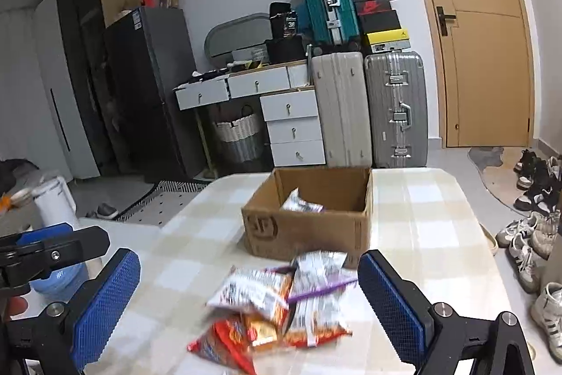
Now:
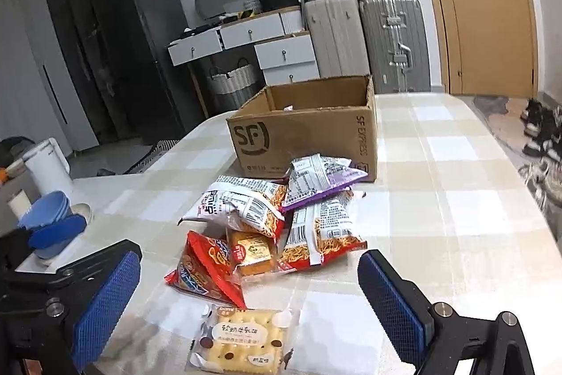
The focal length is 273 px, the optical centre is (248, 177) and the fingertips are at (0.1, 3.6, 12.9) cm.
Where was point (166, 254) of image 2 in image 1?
[185, 323]
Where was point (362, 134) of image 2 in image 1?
[358, 234]
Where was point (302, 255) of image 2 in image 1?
[301, 337]
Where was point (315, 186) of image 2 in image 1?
[315, 283]
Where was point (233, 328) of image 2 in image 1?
out of view
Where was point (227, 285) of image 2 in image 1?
[242, 358]
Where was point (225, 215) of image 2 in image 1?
[242, 306]
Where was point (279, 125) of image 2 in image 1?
[287, 221]
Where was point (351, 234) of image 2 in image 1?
[340, 326]
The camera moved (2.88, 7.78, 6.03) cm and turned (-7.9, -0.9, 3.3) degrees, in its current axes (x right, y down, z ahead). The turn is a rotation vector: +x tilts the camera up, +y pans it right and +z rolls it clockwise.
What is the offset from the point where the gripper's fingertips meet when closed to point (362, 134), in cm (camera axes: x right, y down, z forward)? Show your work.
Match in image 1: (358, 234)
Lens distortion: too large to triangulate
Depth: about 32.0 cm
Right of the camera: about 14.4 cm
Down from the camera: about -5.4 cm
From the fingertips = (right, down, depth) - fingertips = (14.4, -5.4, 32.0) - (0.1, 3.6, 12.9) = (14.3, -9.0, 19.1) cm
If I closed now, would that point be between the fingertips? no
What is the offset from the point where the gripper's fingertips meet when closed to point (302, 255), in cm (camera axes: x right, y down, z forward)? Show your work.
Match in image 1: (301, 337)
Lens distortion: too large to triangulate
Depth: about 25.6 cm
Right of the camera: about 5.2 cm
Down from the camera: about 7.6 cm
From the fingertips = (right, down, depth) - fingertips = (5.2, 7.6, 25.6) - (0.1, 3.6, 12.9) = (5.1, 4.0, 12.7) cm
If I closed now, would that point be between the fingertips? no
